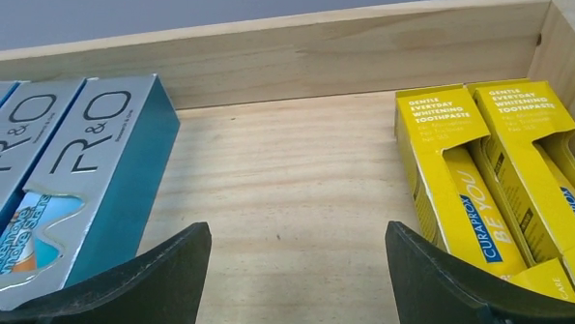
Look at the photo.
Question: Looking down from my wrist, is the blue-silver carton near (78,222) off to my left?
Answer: yes

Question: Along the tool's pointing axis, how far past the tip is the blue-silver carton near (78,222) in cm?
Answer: That'd be 1.2 centimeters.

